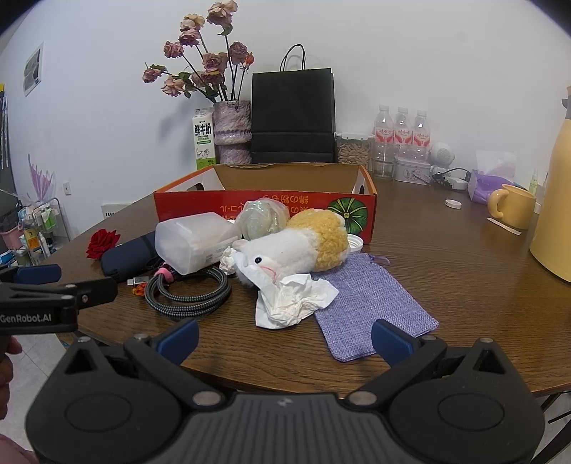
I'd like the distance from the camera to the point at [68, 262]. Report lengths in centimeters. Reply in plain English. Along the camera's viewing axis, the point at [68, 262] is 34.7 centimetres out.
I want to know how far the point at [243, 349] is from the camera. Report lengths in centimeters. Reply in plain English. The z-distance from the camera to the point at [243, 349] is 20.8 centimetres.
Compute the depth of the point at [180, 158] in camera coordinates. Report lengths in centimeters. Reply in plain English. The point at [180, 158] appears at a camera distance of 100.4 centimetres.
